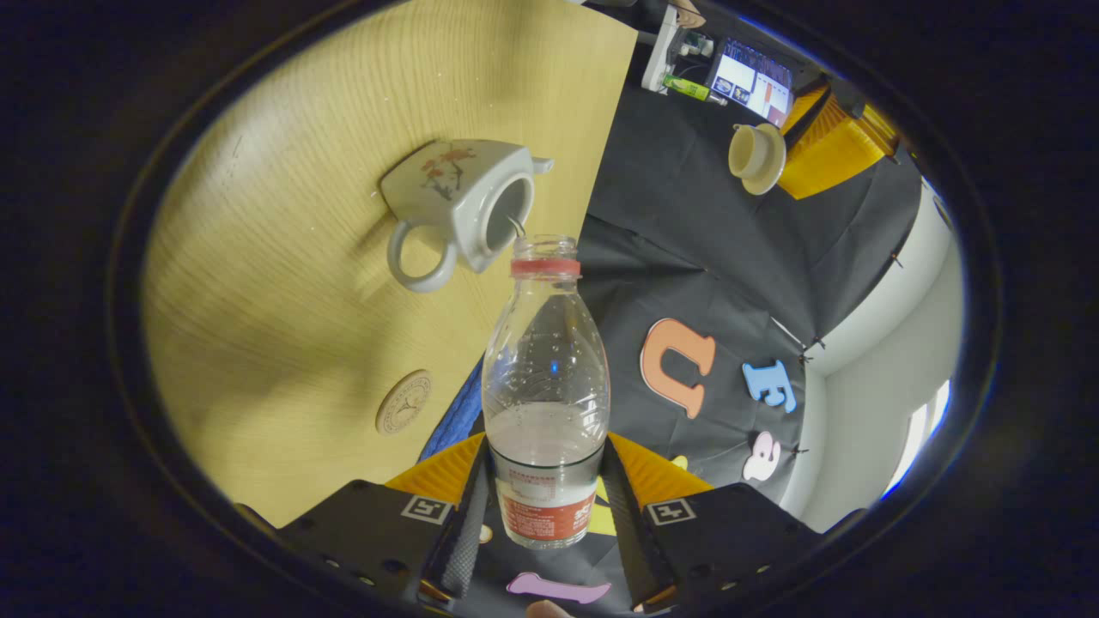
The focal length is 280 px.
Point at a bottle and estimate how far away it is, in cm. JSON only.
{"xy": [543, 376], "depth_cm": 10.6}
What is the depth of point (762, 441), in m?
0.60
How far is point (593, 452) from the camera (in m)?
0.11
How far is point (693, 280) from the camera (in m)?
0.71
